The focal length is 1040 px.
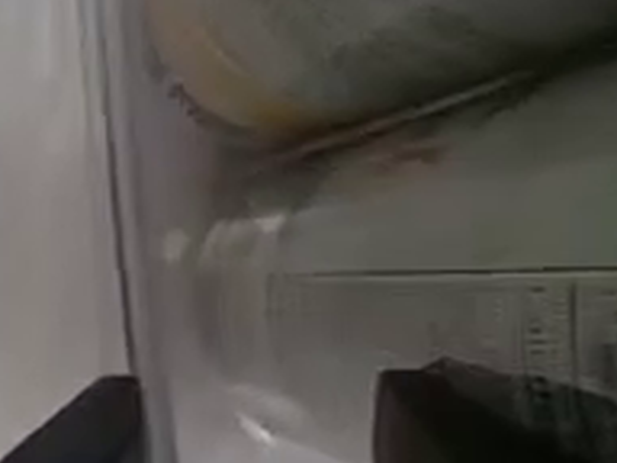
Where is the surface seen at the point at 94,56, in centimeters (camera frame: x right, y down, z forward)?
(-4.3, -3.5, 20.5)

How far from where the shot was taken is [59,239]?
0.664 feet

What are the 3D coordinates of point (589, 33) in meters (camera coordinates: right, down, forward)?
(0.026, -0.018, 0.102)

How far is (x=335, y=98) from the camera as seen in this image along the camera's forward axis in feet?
0.443

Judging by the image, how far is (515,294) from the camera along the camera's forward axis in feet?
0.315

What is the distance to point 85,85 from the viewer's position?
0.204m

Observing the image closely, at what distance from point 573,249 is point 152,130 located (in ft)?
0.425

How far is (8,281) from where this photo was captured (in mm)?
199

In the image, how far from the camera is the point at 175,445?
0.209m

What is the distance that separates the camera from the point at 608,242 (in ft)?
0.287

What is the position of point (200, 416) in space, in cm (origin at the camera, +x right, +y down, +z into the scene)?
(-2.2, 3.7, 21.0)

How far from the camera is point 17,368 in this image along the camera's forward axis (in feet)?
0.654

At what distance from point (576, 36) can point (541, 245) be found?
0.87 inches

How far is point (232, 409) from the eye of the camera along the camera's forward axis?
0.685ft
